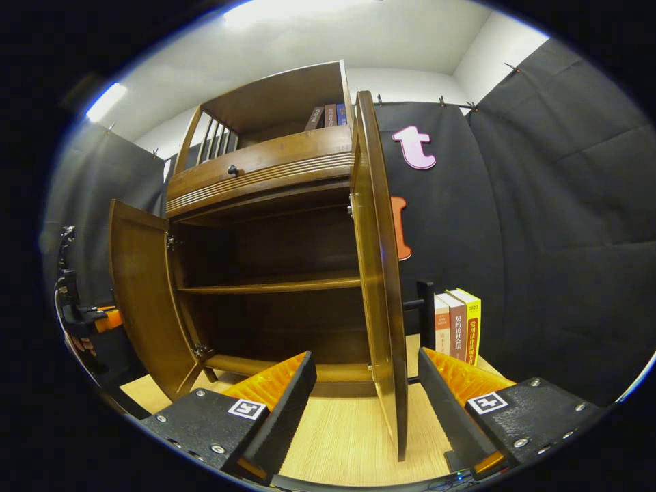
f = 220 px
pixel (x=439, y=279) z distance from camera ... 36.1 inches
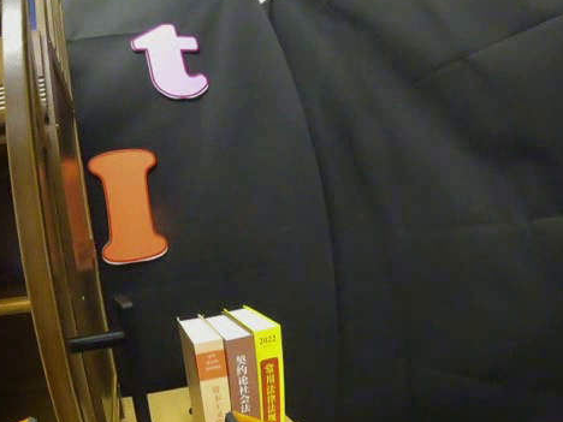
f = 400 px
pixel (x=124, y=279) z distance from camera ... 36.3 inches
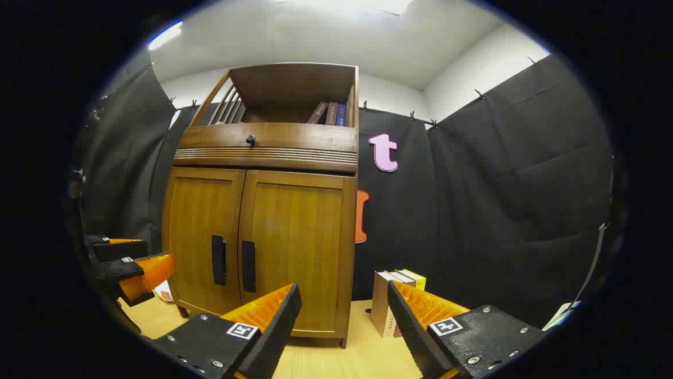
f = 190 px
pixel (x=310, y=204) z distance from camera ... 17.6 inches
